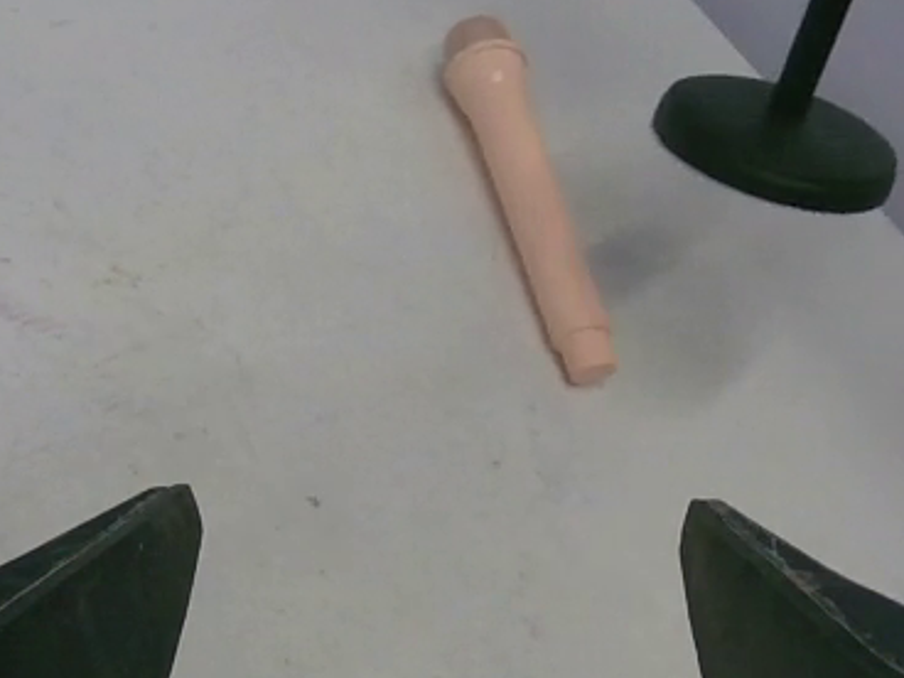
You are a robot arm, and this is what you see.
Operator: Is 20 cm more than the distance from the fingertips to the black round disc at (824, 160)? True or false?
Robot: false
